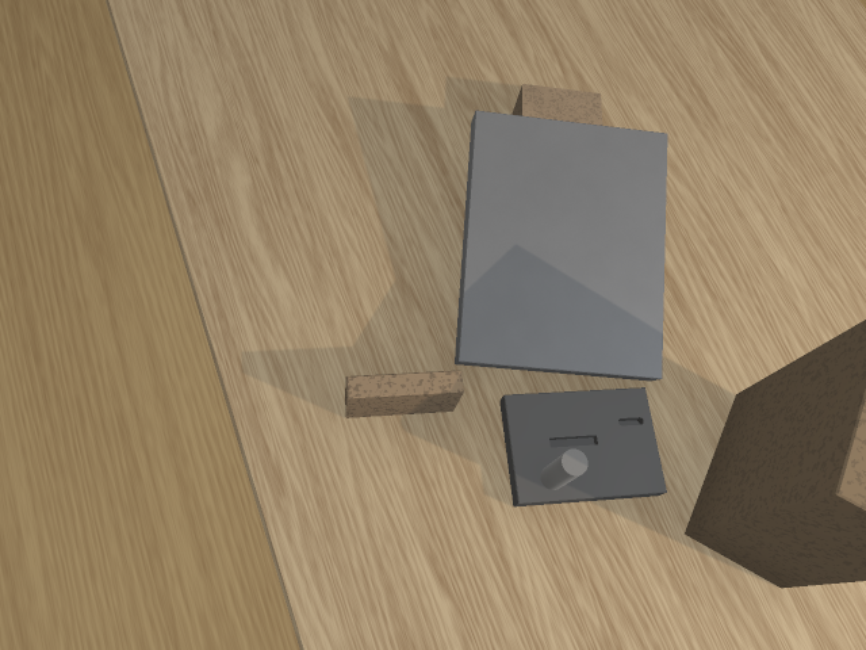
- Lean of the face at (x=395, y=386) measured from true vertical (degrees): 89
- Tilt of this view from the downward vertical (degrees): 24
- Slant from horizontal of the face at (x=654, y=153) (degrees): 14
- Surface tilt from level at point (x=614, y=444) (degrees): 0
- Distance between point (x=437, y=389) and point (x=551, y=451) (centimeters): 7.6
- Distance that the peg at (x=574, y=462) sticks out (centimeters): 4.0
